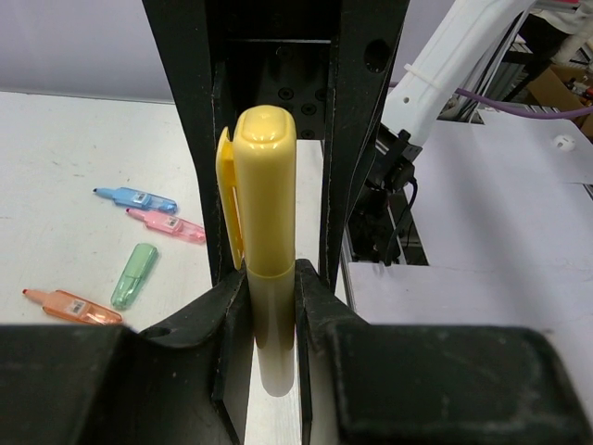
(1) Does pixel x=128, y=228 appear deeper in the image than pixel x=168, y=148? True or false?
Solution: false
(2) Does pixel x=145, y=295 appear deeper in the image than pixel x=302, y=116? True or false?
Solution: true
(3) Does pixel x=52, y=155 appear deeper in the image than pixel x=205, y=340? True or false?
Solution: true
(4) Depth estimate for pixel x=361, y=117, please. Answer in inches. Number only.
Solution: 4.4
